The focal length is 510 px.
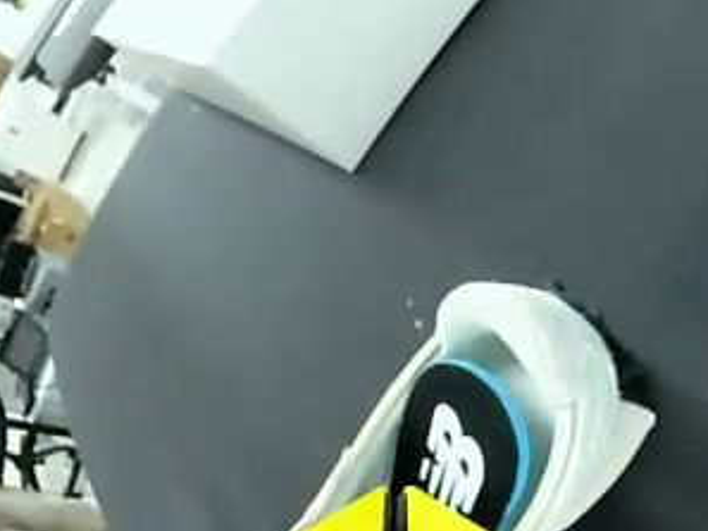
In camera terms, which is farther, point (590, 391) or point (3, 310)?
point (3, 310)

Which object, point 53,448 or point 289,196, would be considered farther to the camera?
point 53,448

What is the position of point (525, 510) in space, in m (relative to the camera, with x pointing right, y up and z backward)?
(0.053, -0.077, -0.139)

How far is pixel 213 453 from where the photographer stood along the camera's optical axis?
1.136 ft

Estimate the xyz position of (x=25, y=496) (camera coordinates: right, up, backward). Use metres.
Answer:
(-0.842, -0.548, -0.971)

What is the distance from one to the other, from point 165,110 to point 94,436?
0.401 metres

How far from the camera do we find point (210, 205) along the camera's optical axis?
45.0 cm

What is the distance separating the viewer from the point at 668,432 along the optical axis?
0.188 m

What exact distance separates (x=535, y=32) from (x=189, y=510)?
0.434m

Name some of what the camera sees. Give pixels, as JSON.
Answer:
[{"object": "dark insole", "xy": [456, 455]}]

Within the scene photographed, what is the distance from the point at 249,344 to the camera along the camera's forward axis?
1.180 ft

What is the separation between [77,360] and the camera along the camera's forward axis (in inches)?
20.87

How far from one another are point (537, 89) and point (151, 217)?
40.6cm

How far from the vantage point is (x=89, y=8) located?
56.32 inches

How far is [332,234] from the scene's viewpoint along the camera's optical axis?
0.348 meters

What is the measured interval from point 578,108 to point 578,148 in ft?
0.098

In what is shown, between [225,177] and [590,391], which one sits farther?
[225,177]

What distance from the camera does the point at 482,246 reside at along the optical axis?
279 mm
